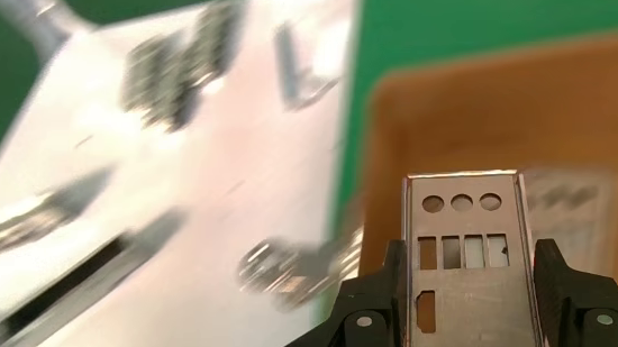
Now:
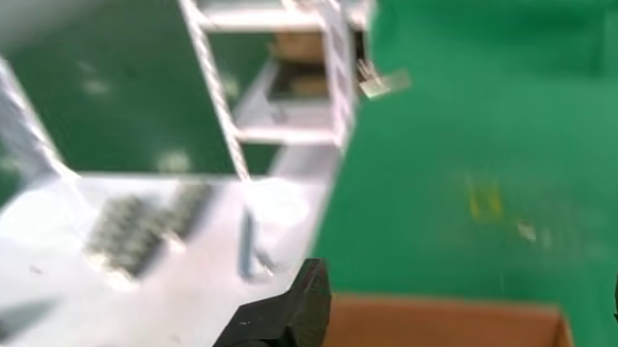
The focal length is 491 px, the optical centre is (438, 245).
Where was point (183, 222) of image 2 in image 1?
[213, 55]
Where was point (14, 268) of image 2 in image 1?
[60, 144]
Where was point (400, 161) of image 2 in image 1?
out of view
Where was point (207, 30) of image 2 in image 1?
out of view
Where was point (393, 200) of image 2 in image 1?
out of view
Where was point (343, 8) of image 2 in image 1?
out of view
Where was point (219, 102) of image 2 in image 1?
out of view
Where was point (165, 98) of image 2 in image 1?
out of view
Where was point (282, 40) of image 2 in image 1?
out of view
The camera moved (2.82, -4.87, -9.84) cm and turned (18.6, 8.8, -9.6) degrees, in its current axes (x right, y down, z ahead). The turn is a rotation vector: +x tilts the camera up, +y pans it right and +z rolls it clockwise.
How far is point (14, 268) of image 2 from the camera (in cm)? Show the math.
Same point in image 1: (60, 144)
Lens distortion: too large to triangulate
Depth by eye ≈ 58.1 cm
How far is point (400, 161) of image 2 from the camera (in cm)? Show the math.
Same point in image 1: out of view, so can't triangulate
Depth by eye ≈ 54.7 cm
